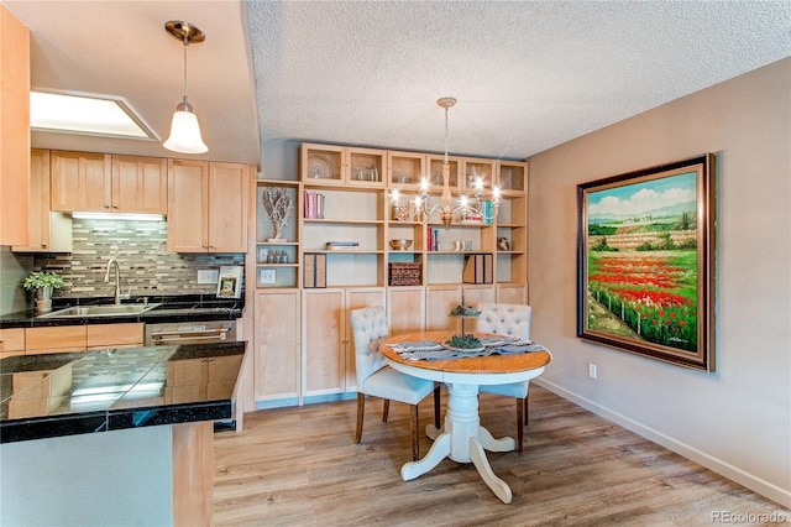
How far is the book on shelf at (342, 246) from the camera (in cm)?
372.1
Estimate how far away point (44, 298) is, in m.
3.01
